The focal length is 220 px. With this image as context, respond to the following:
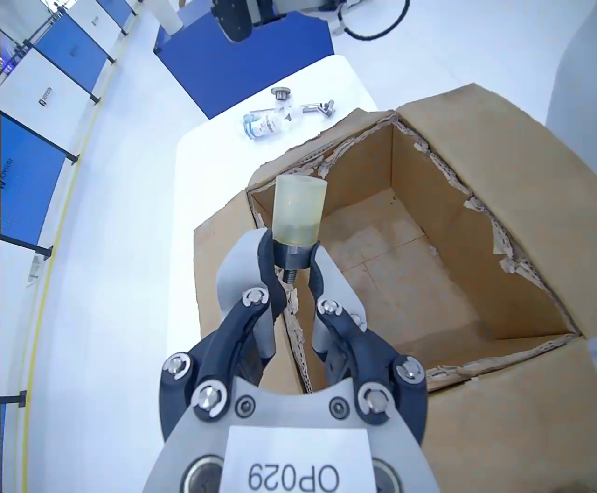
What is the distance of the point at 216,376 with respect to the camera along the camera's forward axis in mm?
66

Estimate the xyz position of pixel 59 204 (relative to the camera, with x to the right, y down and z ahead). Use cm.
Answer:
(-264.2, -54.3, 238.4)

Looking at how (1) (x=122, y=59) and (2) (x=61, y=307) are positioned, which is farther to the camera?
(1) (x=122, y=59)

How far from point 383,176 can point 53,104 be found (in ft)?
13.922

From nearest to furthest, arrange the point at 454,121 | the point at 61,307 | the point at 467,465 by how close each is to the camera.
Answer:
the point at 467,465 → the point at 454,121 → the point at 61,307

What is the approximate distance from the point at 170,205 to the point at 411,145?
5.921 ft

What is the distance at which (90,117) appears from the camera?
9.943 ft

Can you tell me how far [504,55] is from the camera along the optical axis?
113.9 centimetres

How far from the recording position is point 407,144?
28.4 cm

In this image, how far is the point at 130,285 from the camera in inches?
61.41

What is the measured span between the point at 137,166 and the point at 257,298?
2.610 metres

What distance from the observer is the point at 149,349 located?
4.312 feet

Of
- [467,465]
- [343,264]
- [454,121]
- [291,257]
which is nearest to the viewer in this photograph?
[291,257]

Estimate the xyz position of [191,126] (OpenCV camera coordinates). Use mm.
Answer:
(-887, -1132, 1971)

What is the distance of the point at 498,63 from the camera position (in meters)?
1.141

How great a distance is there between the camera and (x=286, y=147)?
1.819 ft

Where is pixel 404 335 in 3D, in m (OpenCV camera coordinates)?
(0.168, 0.123, 0.323)

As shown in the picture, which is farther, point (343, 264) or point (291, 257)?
point (343, 264)

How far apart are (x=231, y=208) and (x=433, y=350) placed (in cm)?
34.9

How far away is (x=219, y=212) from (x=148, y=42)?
514.9 centimetres

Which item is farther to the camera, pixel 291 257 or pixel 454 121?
pixel 454 121

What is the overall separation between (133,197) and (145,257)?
707 mm

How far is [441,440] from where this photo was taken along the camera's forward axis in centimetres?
15.9
